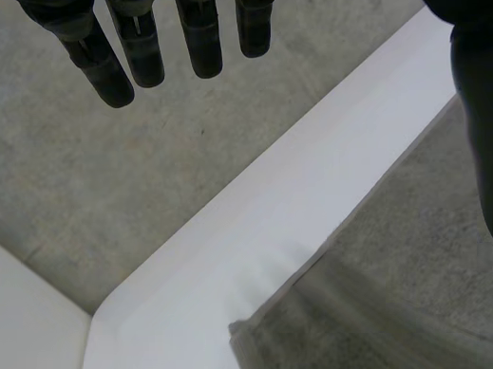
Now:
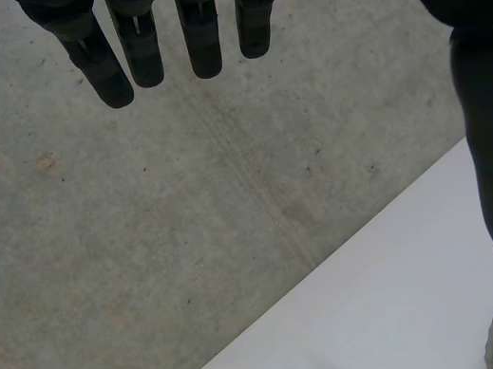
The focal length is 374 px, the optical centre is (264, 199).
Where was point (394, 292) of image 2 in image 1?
[402, 91]
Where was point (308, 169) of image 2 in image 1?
[310, 0]
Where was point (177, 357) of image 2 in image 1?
[195, 183]
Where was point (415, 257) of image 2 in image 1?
[420, 64]
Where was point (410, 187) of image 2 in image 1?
[411, 19]
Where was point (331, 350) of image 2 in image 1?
[344, 143]
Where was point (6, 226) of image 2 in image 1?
[13, 56]
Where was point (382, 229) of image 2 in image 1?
[384, 56]
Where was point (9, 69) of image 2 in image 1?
out of view
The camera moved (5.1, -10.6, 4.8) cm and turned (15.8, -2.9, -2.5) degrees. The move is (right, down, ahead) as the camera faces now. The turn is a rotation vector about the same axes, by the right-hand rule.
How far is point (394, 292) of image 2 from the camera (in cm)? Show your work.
Match in image 1: (402, 91)
Lens distortion: small
Without the rotation = (402, 91) rotated by (-15.8, 2.9, 2.5) degrees = (421, 202)
Parallax in y = 202 - 292 = -90 px
Pixels from centre = 202 - 199 = 3 px
Depth = (focal length * move down - pixels from centre * move ahead) / parallax = (374 * (-10.6) - 3 * 4.8) / (-90) = (-3964.4 - 14.4) / (-90) = -3978.8 / (-90) = 44.2 cm
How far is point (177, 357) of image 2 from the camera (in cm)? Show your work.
Match in image 1: (195, 183)
Lens distortion: small
Without the rotation = (195, 183) rotated by (-15.8, 2.9, 2.5) degrees = (211, 285)
Parallax in y = 285 - 357 = -72 px
Pixels from centre = 285 - 199 = 86 px
Depth = (focal length * move down - pixels from centre * move ahead) / parallax = (374 * (-10.6) - 86 * 4.8) / (-72) = (-3964.4 - 412.8) / (-72) = -4377.2 / (-72) = 60.8 cm
